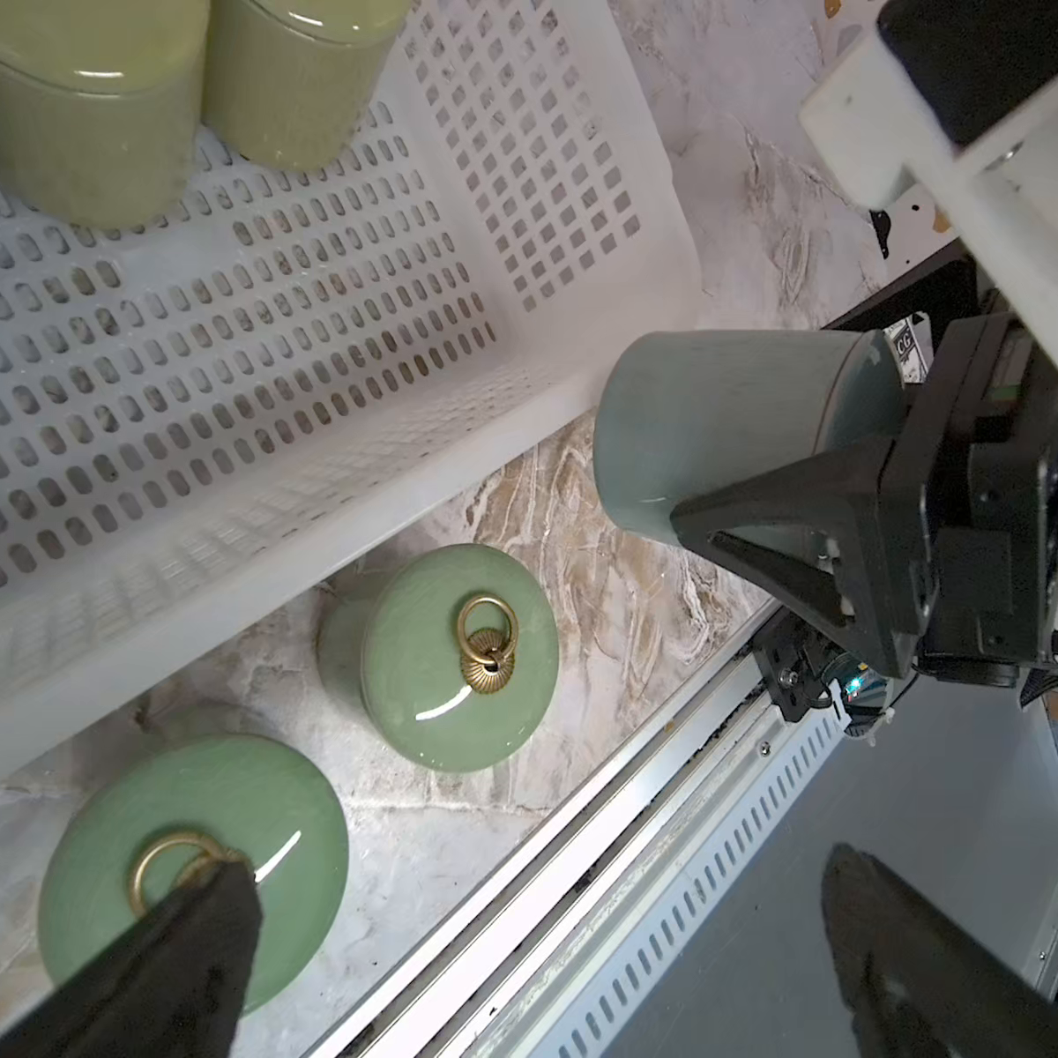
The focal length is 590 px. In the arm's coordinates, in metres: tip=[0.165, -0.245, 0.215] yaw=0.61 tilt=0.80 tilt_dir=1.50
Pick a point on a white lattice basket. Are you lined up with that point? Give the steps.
White lattice basket: at (35, 475)
Spot straight below the gripper: (295, 719)
Offset right in the picture ≈ -0.096 m
Offset up in the picture ≈ 0.090 m
Picture right, in the arm's axes = (cos(yaw), sin(yaw)) = (cos(0.61), sin(0.61)) = (0.820, 0.573)
Picture up, in the arm's axes = (-sin(yaw), cos(yaw)) = (-0.573, 0.820)
Move = offset right × picture right + offset up × picture up = -0.096 × (0.820, 0.573) + 0.090 × (-0.573, 0.820) = (-0.130, 0.019) m
Goal = tip + move = (0.165, -0.245) + (-0.130, 0.019) = (0.035, -0.226) m
Distance to move = √((-0.130)² + 0.019²) = 0.131 m
Lined up (within 0.02 m)? 0.131 ≥ 0.02, so no
